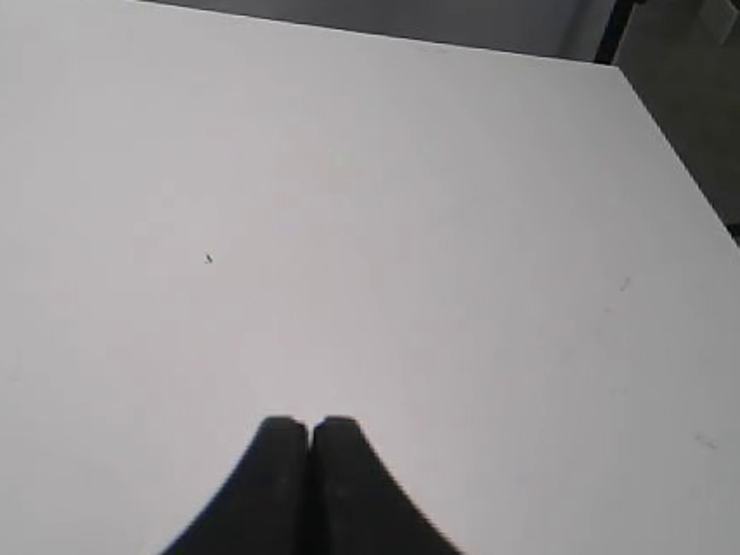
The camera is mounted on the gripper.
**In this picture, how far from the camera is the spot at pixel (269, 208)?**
approx. 45.9 cm

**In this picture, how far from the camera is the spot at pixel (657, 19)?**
approx. 314.5 cm

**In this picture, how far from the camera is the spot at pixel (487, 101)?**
approx. 61.6 cm

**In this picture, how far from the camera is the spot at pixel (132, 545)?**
approx. 28.2 cm

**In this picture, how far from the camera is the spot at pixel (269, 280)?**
approx. 41.1 cm

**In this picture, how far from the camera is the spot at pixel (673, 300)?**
approx. 46.2 cm

